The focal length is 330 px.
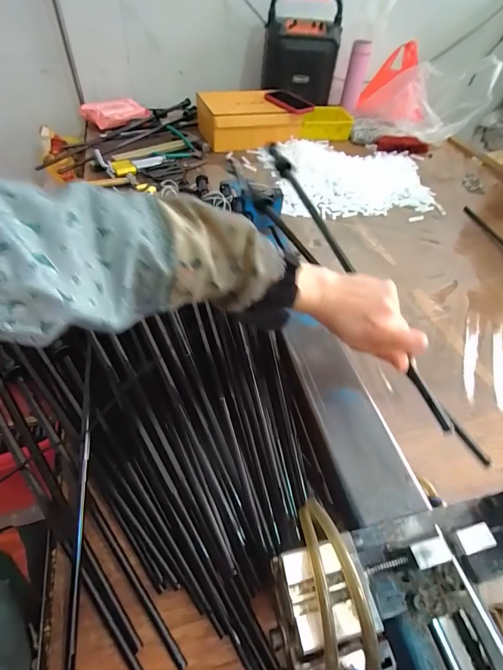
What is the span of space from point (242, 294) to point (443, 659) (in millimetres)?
338

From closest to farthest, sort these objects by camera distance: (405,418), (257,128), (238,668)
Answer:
(238,668), (405,418), (257,128)

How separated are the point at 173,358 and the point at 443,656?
0.356m

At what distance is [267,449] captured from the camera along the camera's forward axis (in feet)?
1.321

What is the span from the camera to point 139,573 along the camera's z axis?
341mm

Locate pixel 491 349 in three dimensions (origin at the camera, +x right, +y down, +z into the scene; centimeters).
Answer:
(41.0, 2.5, 56.7)

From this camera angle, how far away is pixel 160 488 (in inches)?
14.83

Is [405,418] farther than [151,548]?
Yes

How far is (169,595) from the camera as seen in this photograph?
0.334 m

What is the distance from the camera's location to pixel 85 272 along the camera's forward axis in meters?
0.230

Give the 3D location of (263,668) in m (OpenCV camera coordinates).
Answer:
(0.011, 0.307, 0.304)

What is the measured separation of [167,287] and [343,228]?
0.601 m

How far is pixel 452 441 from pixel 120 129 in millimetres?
1196

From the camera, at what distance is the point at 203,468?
38.9 centimetres

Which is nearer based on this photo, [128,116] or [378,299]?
[378,299]

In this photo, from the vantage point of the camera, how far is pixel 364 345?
1.094ft

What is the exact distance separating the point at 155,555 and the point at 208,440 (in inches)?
5.00

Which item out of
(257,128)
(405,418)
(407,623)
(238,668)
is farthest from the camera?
(257,128)

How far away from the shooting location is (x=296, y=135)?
1.060m

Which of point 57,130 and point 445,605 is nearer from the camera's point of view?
point 445,605

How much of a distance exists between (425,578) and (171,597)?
24.2 centimetres

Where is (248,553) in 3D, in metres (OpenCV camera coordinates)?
(-0.003, 0.232, 0.352)

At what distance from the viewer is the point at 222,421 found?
40.8 centimetres
